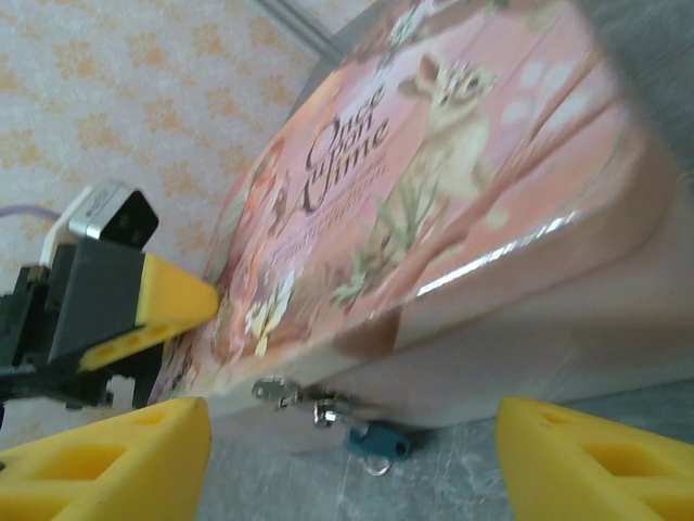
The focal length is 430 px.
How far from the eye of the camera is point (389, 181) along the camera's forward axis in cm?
12.7

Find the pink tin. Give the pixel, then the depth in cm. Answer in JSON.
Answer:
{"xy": [454, 217], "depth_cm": 9.6}

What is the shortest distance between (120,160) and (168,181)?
71 mm

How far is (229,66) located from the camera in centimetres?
68.1

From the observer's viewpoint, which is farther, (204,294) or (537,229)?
(204,294)

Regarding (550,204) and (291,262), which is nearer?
(550,204)

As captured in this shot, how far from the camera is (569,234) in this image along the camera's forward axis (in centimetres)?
7.4

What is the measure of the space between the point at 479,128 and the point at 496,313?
0.146 feet

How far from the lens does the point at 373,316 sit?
0.105m

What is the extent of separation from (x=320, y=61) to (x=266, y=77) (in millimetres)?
97

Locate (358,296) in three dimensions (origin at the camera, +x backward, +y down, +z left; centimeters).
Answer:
(-11.3, 1.1, -0.2)

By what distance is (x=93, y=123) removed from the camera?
0.596m

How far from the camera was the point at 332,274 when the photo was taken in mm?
131

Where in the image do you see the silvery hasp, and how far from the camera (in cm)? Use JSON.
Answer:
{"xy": [298, 393], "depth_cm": 14.2}

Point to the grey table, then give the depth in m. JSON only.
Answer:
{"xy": [454, 494], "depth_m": 0.159}

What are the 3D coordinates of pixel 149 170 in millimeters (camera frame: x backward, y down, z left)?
(-637, -130, 306)

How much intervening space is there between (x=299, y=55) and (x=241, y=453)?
65.7cm

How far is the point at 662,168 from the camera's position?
2.70 inches

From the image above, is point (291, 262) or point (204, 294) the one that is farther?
point (204, 294)

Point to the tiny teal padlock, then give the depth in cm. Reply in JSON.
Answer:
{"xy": [377, 443], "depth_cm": 17.4}

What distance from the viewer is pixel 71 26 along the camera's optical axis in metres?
0.574
